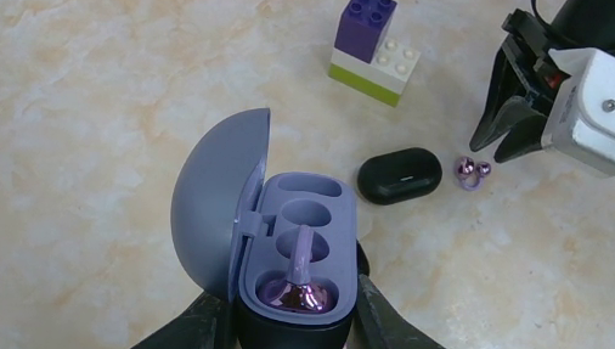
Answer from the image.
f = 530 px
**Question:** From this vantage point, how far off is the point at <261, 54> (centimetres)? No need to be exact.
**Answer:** 46 centimetres

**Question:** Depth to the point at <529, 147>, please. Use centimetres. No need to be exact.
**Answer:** 37 centimetres

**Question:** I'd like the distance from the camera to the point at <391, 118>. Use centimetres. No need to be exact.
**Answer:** 45 centimetres

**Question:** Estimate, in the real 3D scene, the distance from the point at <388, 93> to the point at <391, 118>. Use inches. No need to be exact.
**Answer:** 1 inch

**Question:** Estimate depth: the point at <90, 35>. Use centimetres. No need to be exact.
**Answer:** 46 centimetres

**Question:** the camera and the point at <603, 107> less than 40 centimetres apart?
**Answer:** Yep

